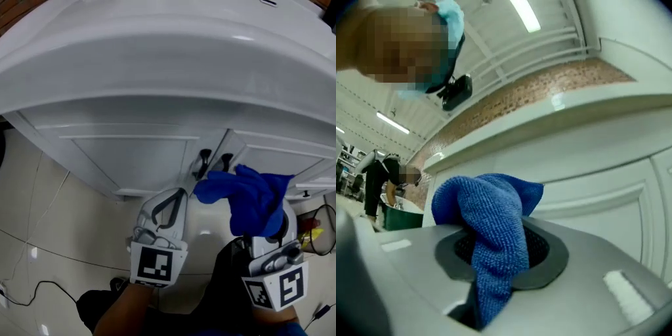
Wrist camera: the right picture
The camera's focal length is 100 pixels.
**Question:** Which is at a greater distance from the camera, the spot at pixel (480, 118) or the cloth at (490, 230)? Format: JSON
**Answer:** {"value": "spot at pixel (480, 118)"}

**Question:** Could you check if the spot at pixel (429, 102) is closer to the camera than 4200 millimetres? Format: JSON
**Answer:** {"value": true}

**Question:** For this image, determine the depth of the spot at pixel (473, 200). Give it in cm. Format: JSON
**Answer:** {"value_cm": 6.4}

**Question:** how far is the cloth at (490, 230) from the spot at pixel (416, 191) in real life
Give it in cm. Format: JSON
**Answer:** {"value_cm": 253.6}

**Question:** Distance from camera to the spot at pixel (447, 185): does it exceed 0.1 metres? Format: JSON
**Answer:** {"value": false}

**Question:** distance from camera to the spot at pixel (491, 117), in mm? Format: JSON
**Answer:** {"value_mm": 1125}

